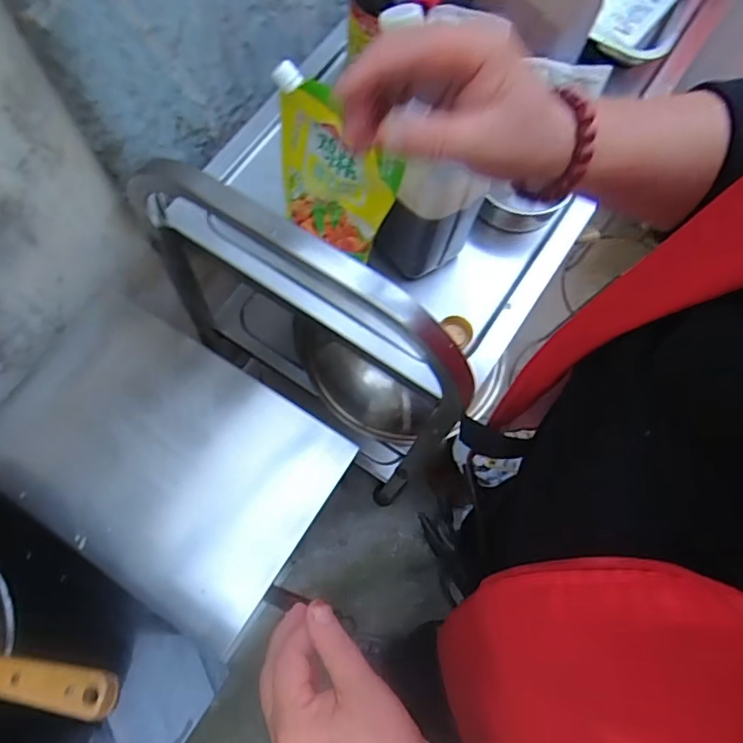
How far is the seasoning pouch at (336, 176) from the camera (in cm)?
55.4
